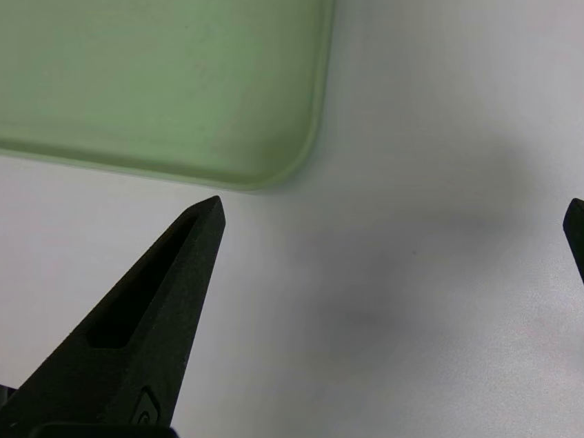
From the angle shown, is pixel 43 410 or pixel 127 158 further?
pixel 127 158

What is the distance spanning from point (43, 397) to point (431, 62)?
174mm

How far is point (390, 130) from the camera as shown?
19.2 centimetres

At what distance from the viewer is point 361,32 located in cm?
19.3

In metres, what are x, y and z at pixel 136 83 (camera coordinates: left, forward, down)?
(0.075, 0.235, -0.067)

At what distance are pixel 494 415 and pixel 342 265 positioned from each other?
0.10 metres

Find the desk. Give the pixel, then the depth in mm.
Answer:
(460,327), 189 mm

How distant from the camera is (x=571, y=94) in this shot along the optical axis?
0.539 feet

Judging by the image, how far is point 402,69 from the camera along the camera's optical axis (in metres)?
0.19

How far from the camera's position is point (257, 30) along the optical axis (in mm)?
209

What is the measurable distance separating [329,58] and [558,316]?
0.489 feet

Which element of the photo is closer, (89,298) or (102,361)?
(102,361)

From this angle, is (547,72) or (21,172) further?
(21,172)

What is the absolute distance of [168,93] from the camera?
22.9 cm

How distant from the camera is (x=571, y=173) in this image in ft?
0.55

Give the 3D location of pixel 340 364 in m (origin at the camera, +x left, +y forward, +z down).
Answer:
(-0.024, 0.211, 0.070)

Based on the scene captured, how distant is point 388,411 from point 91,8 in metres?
0.25

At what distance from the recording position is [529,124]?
171 millimetres
